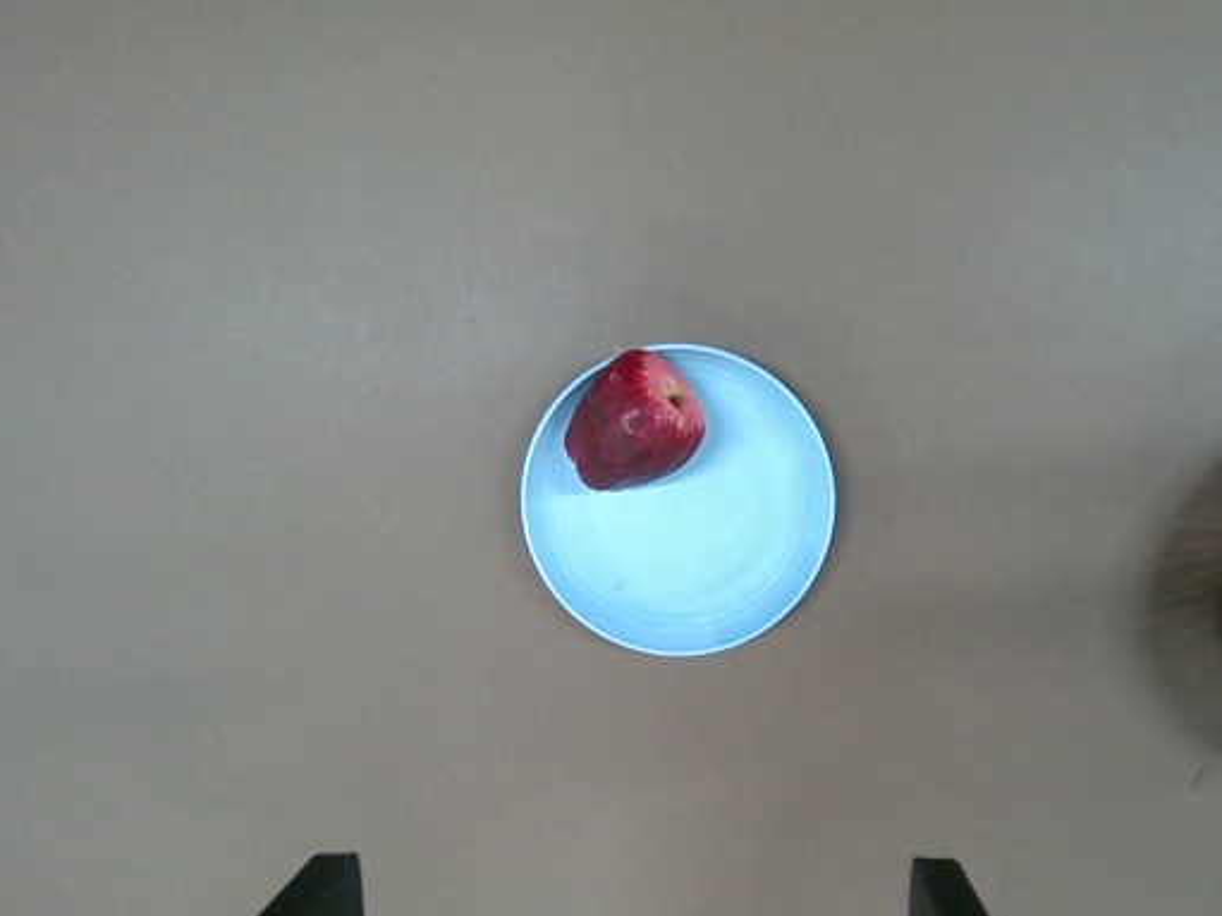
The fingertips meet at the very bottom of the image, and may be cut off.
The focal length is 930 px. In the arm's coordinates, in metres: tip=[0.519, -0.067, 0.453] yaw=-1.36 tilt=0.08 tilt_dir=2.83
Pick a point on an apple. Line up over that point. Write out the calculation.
Apple: at (642, 422)
Going straight down, the gripper lands at: (706, 548)
Offset right in the image ≈ -0.032 m
Offset up in the image ≈ 0.084 m
Image right, in the arm's axes = (cos(yaw), sin(yaw)) = (cos(-1.36), sin(-1.36)) = (0.209, -0.978)
Image up, in the arm's axes = (-sin(yaw), cos(yaw)) = (0.978, 0.209)
Move = offset right × image right + offset up × image up = -0.032 × (0.209, -0.978) + 0.084 × (0.978, 0.209) = (0.075, 0.049) m
Goal = tip + move = (0.519, -0.067) + (0.075, 0.049) = (0.594, -0.018) m
Length of the move = √(0.075² + 0.049²) = 0.090 m
Lined up already (within 0.02 m)? 0.090 ≥ 0.02, so no
